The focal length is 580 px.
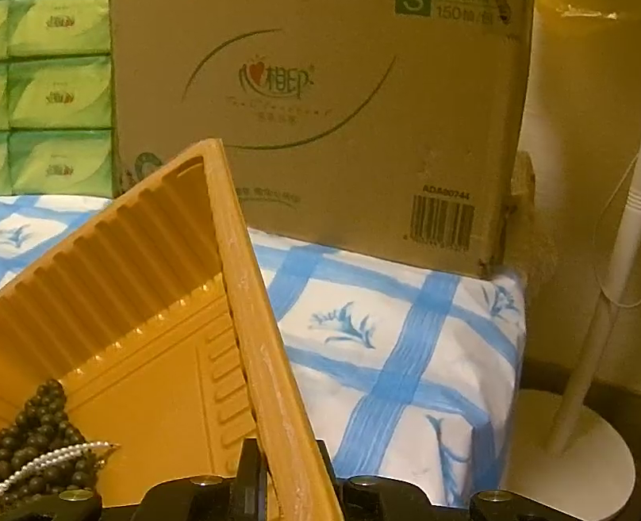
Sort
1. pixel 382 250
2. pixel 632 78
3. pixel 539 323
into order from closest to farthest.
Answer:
pixel 382 250, pixel 632 78, pixel 539 323

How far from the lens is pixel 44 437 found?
26.7 centimetres

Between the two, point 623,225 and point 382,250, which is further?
point 623,225

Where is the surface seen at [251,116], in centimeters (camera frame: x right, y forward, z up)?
(-6.1, 52.8, 13.1)

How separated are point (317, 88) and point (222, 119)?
4.01 inches

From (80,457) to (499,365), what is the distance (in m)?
0.307

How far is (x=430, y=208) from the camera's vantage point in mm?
502

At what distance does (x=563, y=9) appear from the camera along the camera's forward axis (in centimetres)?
66.8

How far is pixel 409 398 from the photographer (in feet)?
1.172

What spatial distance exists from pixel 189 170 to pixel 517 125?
281mm

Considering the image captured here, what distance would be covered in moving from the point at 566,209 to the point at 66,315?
33.94 inches

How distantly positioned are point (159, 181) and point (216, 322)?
0.087m

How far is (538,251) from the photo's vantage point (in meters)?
0.623

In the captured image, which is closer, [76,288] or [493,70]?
[76,288]

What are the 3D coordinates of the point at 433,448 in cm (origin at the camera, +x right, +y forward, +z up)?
(6.5, 31.9, -10.5)

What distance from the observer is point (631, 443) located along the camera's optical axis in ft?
3.191

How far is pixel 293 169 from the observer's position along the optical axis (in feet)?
1.746

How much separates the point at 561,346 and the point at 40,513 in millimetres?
1101

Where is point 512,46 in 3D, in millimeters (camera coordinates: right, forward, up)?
(148, 421, 166)

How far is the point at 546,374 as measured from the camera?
106.9 centimetres

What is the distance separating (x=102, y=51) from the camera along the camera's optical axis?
0.576m

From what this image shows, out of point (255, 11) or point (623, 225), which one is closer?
point (255, 11)

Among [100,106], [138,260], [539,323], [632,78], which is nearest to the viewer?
[138,260]
